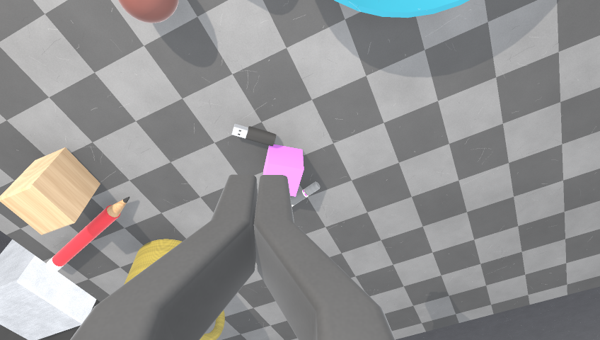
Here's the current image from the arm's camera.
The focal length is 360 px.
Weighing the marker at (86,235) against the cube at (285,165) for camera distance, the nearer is the cube.
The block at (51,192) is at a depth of 284 mm.
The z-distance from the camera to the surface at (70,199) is 299 mm.
